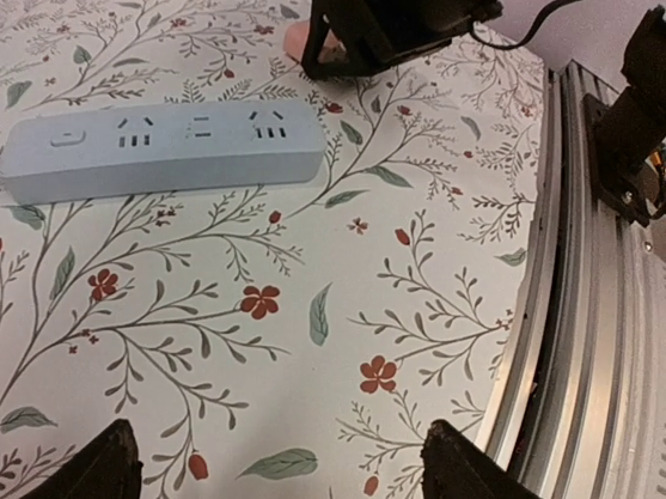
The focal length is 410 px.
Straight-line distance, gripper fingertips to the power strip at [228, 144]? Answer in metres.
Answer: 0.147
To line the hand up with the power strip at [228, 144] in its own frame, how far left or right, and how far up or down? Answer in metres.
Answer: 0.026 to the left, 0.045 up
